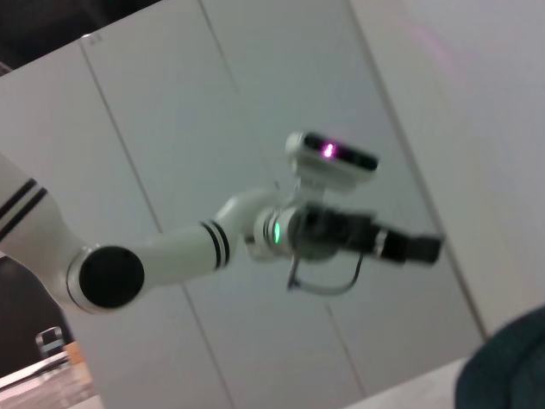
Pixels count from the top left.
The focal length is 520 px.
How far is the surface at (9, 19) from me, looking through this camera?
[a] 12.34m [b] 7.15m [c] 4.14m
c
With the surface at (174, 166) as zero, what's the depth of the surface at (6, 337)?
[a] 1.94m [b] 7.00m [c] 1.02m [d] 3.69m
d
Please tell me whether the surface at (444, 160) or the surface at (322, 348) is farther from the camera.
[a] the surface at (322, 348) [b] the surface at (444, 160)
a
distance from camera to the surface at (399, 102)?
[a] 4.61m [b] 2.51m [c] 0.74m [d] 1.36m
d
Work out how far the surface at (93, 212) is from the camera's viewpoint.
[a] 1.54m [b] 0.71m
a
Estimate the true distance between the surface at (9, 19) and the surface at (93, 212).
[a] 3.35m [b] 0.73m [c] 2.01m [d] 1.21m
a
